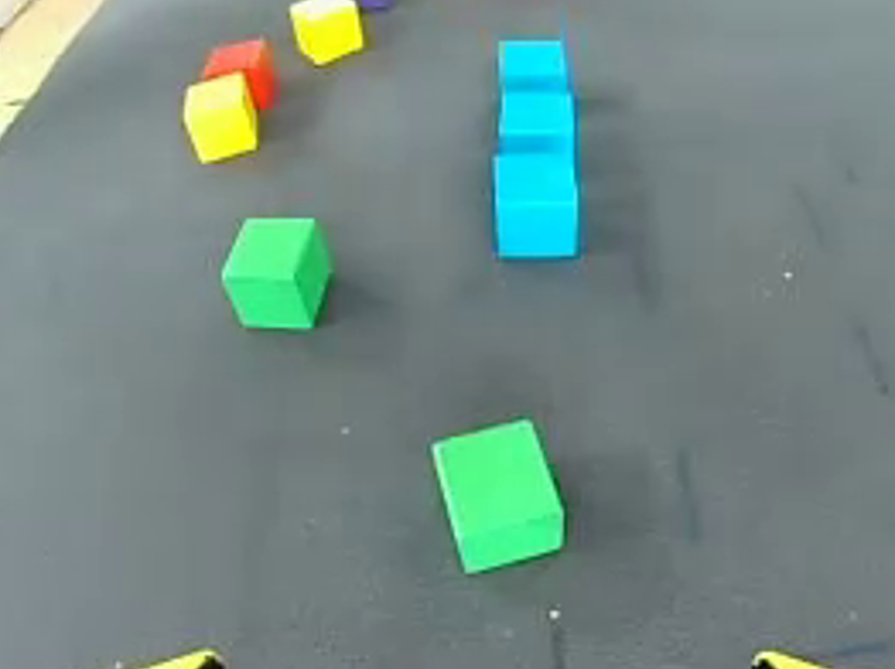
1. Does the red cube seen at (244, 59) or the green cube seen at (497, 479) sit farther from the camera?
red cube
2. Before I pick it up, is the green cube seen at (497, 479) wider than 40 millimetres? Write 1 for yes and 0 for no.
0
3. Quick one: depth of the yellow cube seen at (329, 25) in millimetres?
353
